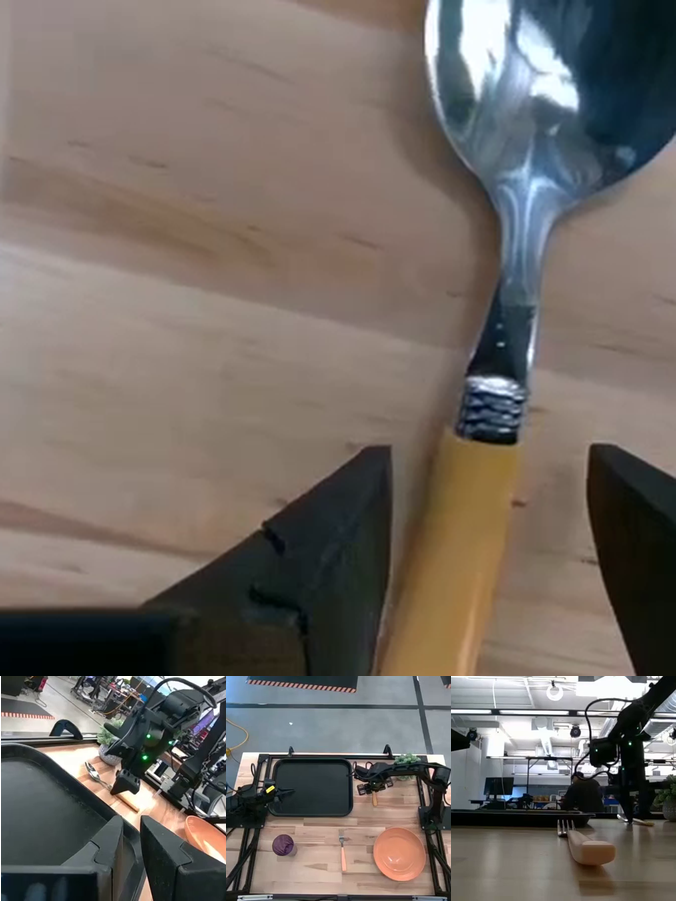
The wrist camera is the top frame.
How far off are the gripper fingertips from the spoon at [573, 80], in cm? -> 6.1 centimetres
